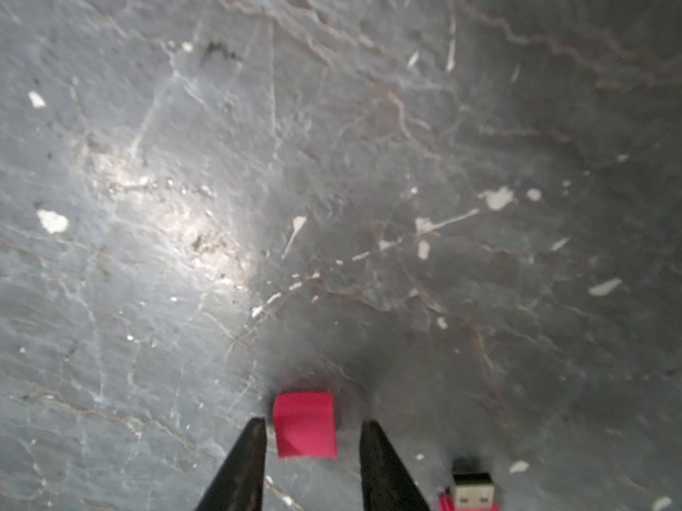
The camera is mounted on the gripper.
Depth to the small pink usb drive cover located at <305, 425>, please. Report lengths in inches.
3.6 in
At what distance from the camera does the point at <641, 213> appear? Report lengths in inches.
3.2 in
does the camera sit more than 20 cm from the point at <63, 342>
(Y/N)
N
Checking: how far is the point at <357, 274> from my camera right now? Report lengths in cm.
8.5 cm
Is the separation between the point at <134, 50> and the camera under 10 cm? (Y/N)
Y
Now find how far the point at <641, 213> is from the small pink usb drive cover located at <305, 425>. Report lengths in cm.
10.1 cm
